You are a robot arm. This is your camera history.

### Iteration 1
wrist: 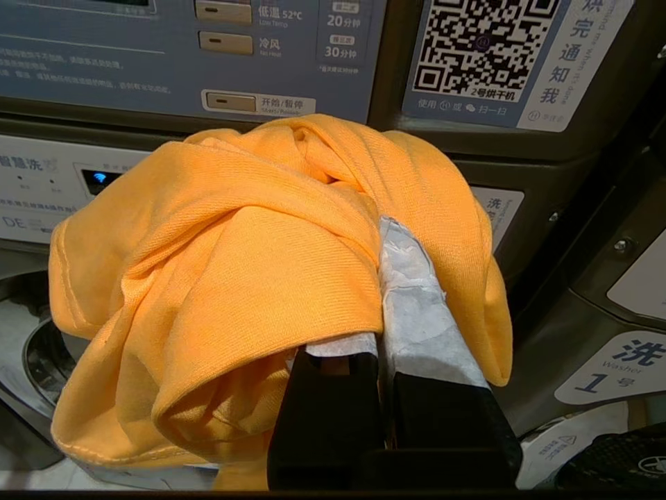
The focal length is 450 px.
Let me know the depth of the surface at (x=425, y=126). 0.271 meters

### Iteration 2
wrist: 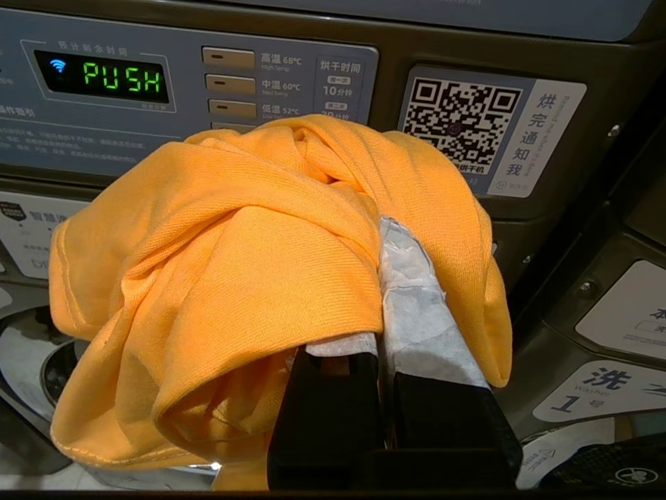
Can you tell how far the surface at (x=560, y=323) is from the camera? 0.424 meters
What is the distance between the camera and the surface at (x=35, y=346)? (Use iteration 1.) 0.526 meters

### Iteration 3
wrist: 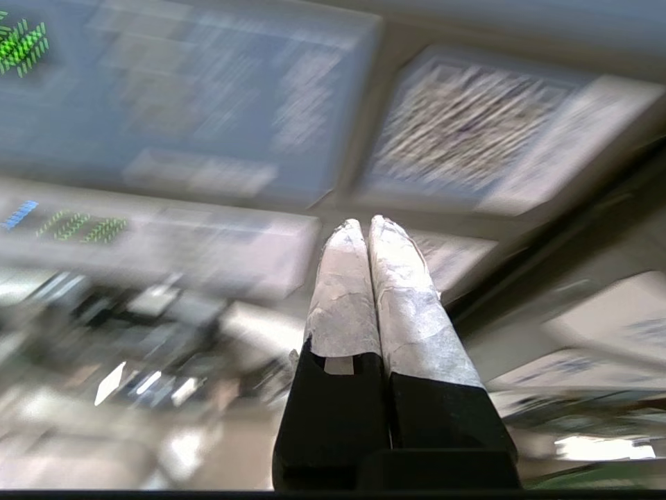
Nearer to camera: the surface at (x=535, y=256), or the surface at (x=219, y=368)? the surface at (x=535, y=256)
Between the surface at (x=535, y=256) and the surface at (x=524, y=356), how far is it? 0.122 meters
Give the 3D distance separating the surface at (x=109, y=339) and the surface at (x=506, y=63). 0.543 meters

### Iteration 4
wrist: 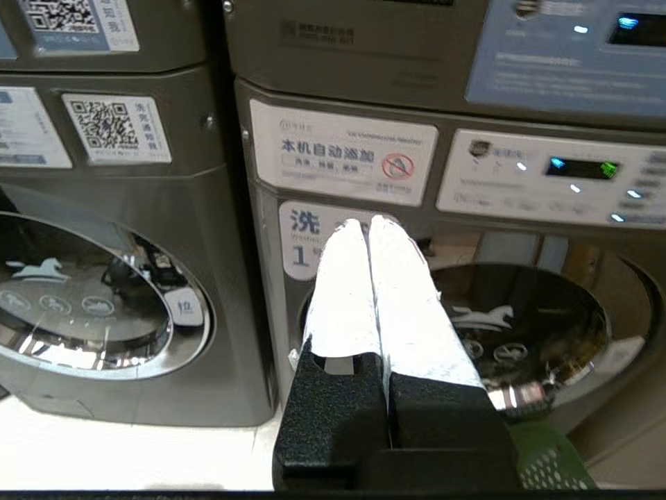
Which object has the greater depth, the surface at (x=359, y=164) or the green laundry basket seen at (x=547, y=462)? the green laundry basket seen at (x=547, y=462)
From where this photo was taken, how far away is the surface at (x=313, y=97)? 0.431 meters
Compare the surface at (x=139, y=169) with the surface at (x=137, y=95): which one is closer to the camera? the surface at (x=137, y=95)
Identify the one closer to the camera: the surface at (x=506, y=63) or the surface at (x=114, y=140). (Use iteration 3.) the surface at (x=506, y=63)
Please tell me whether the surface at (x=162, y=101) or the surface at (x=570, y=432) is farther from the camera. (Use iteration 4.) the surface at (x=570, y=432)

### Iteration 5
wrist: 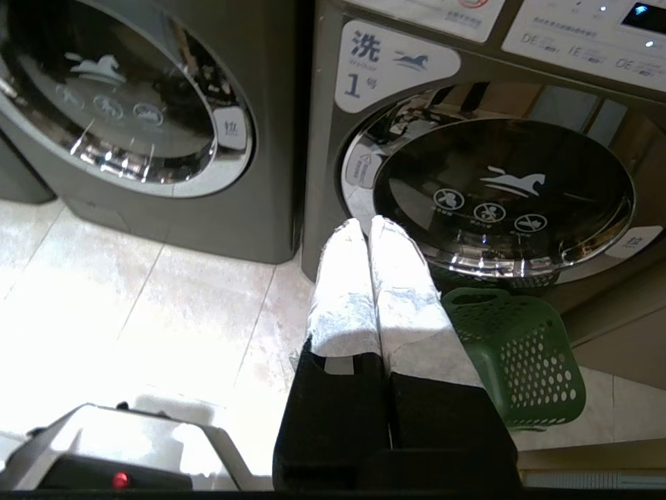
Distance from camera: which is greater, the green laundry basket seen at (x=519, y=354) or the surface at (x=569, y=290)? the green laundry basket seen at (x=519, y=354)
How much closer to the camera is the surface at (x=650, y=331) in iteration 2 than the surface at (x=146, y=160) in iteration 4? 0.153 meters
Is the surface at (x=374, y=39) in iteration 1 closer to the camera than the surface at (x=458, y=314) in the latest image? yes
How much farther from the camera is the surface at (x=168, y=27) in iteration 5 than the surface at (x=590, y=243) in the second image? 0.259 meters
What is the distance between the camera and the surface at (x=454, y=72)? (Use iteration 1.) 0.246 meters
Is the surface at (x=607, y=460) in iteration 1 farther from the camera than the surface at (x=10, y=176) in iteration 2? yes
